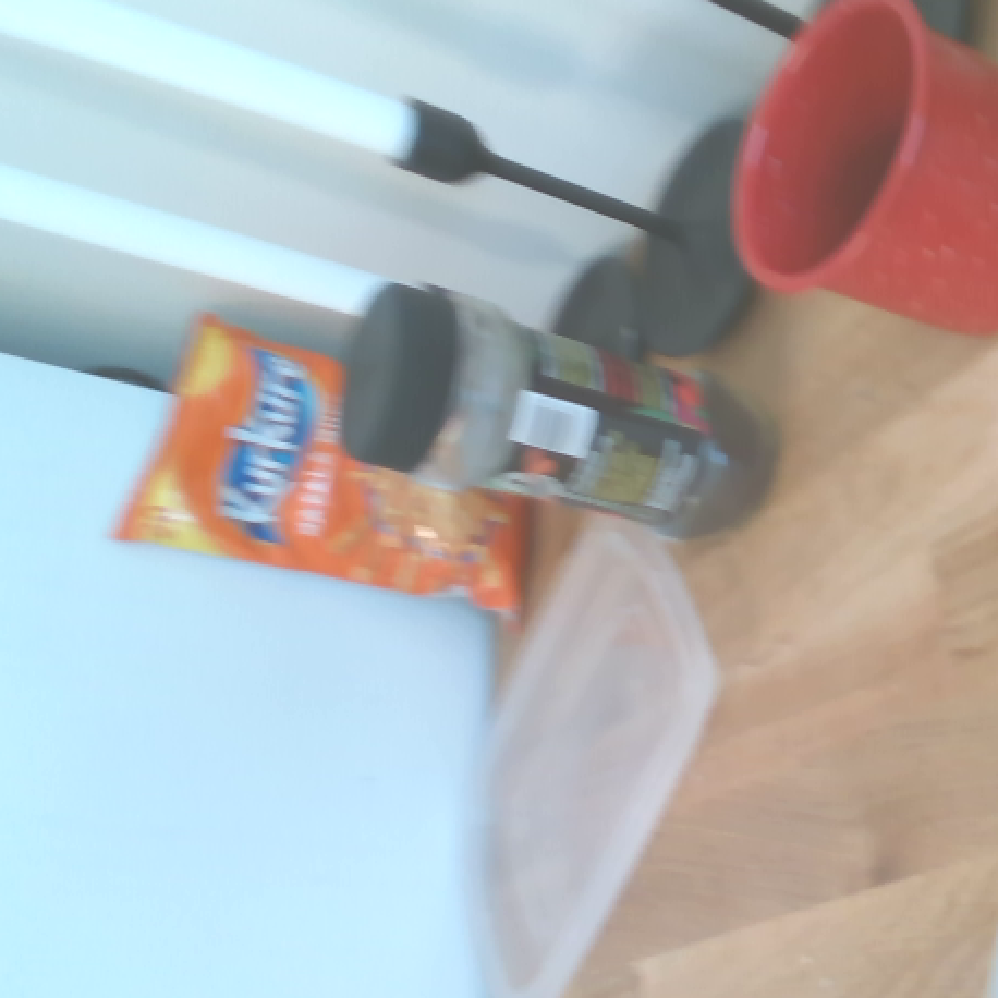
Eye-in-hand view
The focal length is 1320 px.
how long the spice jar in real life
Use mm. Approximately 165 millimetres.
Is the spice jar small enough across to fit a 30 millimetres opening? No.
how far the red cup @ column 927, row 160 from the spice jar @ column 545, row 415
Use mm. Approximately 165 millimetres.
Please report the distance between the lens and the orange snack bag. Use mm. Approximately 676 millimetres.
